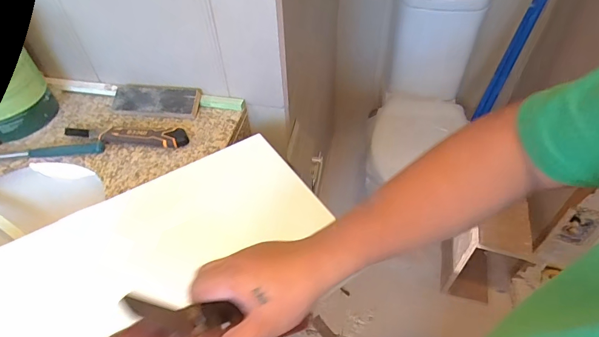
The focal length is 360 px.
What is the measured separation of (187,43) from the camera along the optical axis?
692 millimetres

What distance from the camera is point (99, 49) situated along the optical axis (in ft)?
2.44

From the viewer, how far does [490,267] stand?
4.316ft

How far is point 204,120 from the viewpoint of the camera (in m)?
0.74

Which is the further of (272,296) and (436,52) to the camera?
(436,52)

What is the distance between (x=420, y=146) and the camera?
1.31m

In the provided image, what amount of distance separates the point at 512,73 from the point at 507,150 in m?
1.15

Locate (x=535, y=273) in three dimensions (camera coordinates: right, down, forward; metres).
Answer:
(0.808, 0.360, 1.244)

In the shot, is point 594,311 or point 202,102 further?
point 202,102

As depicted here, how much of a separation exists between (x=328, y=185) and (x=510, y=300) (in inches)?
30.95

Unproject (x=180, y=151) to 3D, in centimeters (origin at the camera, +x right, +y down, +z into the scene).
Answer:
(-22.2, -3.1, 67.9)

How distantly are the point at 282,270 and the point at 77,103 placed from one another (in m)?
0.71

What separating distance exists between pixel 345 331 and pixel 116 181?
0.97m

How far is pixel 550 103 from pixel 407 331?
3.793 ft

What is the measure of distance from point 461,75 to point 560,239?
2.273 ft

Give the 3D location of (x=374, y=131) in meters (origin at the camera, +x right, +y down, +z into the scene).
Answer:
(0.273, -0.133, 1.317)

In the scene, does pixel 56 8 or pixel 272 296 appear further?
pixel 56 8

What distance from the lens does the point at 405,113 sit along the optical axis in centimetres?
132.7

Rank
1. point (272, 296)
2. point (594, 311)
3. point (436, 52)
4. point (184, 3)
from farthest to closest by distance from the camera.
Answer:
1. point (436, 52)
2. point (184, 3)
3. point (272, 296)
4. point (594, 311)

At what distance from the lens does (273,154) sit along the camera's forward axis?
0.60 m

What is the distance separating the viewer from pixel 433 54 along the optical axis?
4.410 feet

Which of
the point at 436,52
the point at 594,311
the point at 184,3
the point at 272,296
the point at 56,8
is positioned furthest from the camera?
the point at 436,52

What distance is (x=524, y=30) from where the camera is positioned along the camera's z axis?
115.9 cm
